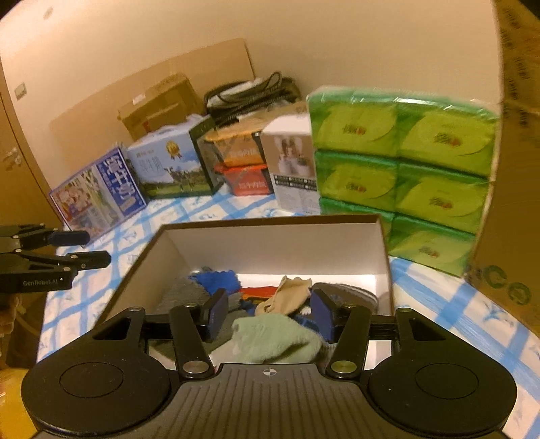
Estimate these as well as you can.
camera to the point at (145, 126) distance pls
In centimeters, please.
111.4
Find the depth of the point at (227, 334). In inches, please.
12.8
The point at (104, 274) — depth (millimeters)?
531
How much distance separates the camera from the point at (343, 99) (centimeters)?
29.4
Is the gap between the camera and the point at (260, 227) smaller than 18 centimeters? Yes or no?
No
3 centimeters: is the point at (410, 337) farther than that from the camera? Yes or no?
Yes
